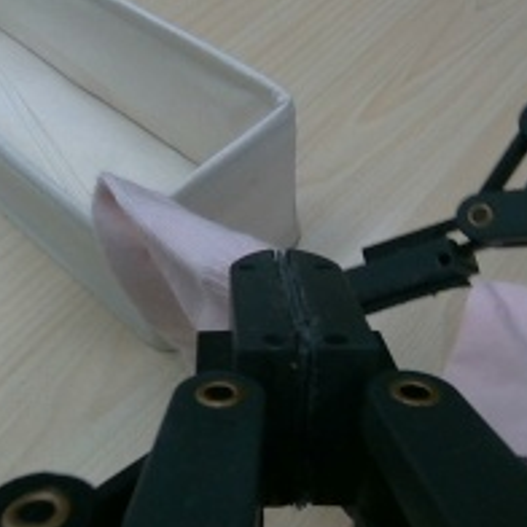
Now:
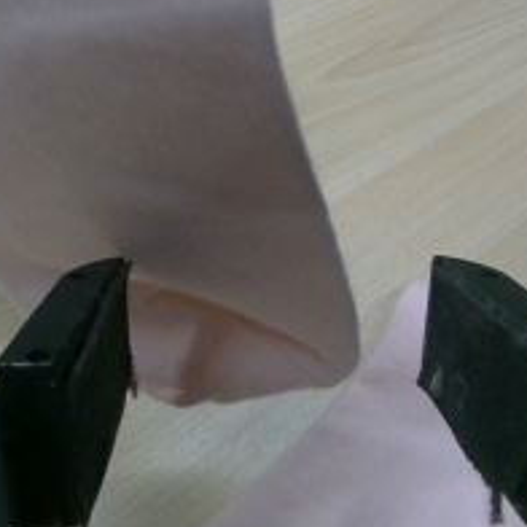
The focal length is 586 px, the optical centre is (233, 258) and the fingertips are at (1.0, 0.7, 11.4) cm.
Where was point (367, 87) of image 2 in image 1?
[395, 122]
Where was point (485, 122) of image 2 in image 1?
[491, 135]
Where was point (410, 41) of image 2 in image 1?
[417, 70]
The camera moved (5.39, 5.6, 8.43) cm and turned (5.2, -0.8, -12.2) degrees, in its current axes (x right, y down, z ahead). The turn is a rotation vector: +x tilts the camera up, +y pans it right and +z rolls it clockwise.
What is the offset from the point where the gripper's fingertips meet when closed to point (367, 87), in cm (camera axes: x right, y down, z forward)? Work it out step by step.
Same point in image 1: (395, 122)
Lens distortion: small
With the camera's turn undone = (395, 122) rotated by (-5.2, 0.8, 12.2) degrees = (421, 214)
Shift in y = 214 - 87 = 127 px
Pixels from centre = 214 - 258 = -44 px
Depth = (focal length * move down - pixels from centre * move ahead) / shift = (586 * 5.6 - (-44) * 8.43) / 127 = (3281.6 - (-370.92)) / 127 = 3652.52 / 127 = 28.8 cm
Right of the camera = (x - centre x) * depth / focal length = (367 - 233) * 28.8 / 586 = 6.6 cm
Down from the camera = (y - centre y) * depth / focal length = (87 - 258) * 28.8 / 586 = -8.4 cm
Offset = (right, down, depth) - fingertips = (6.6, -8.4, 28.8) - (1.0, 0.7, 11.4) = (5.6, -9.1, 17.4) cm
Between the fingers? no
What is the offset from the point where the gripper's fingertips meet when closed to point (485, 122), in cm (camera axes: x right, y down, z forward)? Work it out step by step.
Same point in image 1: (491, 135)
Lens distortion: small
With the camera's turn undone = (491, 135) rotated by (-5.2, 0.8, 12.2) degrees = (513, 246)
Shift in y = 246 - 122 = 124 px
Pixels from centre = 246 - 258 = -12 px
Depth = (focal length * move down - pixels from centre * move ahead) / shift = (586 * 5.6 - (-12) * 8.43) / 124 = (3281.6 - (-101.16)) / 124 = 3382.76 / 124 = 27.3 cm
Right of the camera = (x - centre x) * depth / focal length = (485 - 233) * 27.3 / 586 = 11.7 cm
Down from the camera = (y - centre y) * depth / focal length = (122 - 258) * 27.3 / 586 = -6.3 cm
Offset = (right, down, depth) - fingertips = (11.7, -6.3, 27.3) - (1.0, 0.7, 11.4) = (10.7, -7.0, 15.9) cm
Between the fingers? no
